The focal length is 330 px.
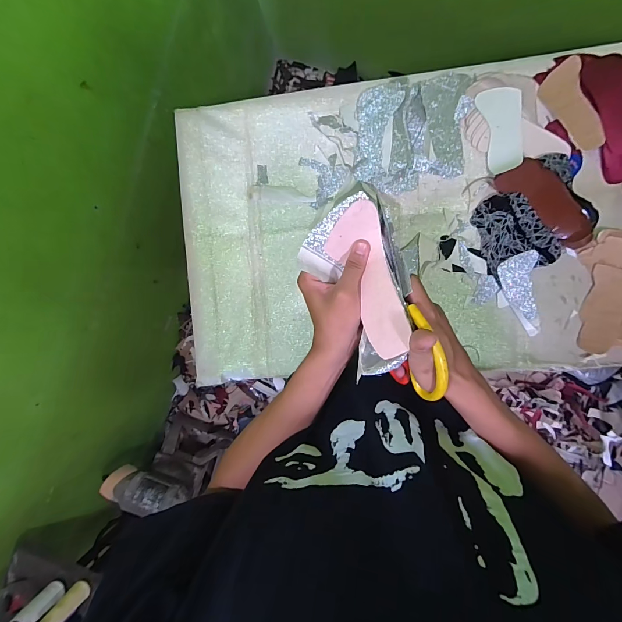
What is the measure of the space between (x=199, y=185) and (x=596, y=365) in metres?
0.889

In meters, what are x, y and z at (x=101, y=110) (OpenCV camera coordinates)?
(-0.465, -0.443, 0.740)

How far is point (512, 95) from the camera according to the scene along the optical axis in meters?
0.608

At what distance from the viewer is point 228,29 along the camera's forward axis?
1070 millimetres

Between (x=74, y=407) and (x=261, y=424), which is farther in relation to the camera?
(x=74, y=407)

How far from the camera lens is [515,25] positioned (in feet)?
3.282

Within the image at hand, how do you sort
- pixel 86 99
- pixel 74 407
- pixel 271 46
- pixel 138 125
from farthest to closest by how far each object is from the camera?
1. pixel 271 46
2. pixel 74 407
3. pixel 138 125
4. pixel 86 99

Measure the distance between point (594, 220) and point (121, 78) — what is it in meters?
1.038

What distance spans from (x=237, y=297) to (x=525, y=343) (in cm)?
61.5

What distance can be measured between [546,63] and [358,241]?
63.0 cm

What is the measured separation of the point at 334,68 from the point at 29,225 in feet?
4.225

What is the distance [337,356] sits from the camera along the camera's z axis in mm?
362

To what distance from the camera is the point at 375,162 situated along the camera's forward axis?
0.672 meters

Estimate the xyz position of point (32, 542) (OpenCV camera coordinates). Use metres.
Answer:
(-0.759, 0.632, 0.891)

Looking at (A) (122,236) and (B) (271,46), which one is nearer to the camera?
(A) (122,236)

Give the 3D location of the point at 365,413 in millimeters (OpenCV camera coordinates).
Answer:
(60, 114, 362)

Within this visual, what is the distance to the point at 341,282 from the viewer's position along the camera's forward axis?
0.345 m

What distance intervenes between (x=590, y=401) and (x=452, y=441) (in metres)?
1.395

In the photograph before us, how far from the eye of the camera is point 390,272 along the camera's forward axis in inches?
12.92

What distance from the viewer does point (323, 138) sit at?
697 mm

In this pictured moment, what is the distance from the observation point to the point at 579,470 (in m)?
1.337

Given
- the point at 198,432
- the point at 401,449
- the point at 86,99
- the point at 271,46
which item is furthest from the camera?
the point at 198,432

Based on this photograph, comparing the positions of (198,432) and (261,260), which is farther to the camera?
(198,432)
